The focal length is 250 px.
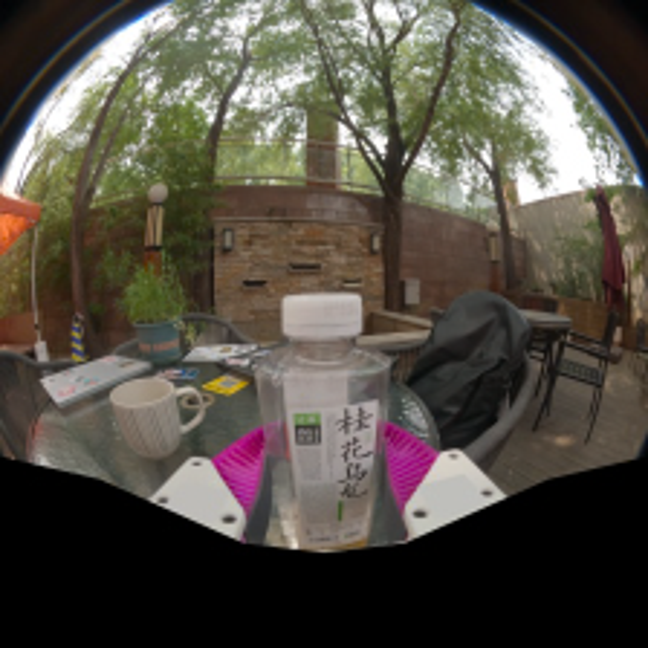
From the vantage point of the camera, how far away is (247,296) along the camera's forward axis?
319.8cm

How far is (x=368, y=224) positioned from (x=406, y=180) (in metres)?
1.217

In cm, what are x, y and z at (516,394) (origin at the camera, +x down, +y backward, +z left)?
(14.6, -38.3, -38.5)

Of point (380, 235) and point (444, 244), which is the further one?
point (444, 244)

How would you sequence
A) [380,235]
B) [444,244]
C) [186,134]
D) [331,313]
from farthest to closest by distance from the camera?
[444,244]
[380,235]
[186,134]
[331,313]

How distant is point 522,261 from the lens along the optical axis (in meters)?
4.347

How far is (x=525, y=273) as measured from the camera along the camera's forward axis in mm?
4369

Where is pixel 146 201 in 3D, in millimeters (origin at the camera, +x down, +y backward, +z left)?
(-1466, -2178, 2166)

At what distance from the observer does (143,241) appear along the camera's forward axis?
2.258m

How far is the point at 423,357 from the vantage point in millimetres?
612

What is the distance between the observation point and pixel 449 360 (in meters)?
0.564

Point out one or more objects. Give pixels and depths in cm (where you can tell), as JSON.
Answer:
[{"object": "glass table", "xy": [73, 429]}, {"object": "clear plastic water bottle", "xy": [325, 420]}, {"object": "closed laptop", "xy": [94, 377]}, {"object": "white mug", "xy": [148, 418], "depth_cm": 21.2}, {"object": "potted plant", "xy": [151, 302], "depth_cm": 55.5}]

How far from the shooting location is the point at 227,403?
402mm

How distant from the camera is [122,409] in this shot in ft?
0.636

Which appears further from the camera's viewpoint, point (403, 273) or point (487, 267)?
point (487, 267)

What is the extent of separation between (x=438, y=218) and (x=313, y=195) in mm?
2286

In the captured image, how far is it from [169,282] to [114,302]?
2.748m

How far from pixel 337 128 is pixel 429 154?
71.21 inches
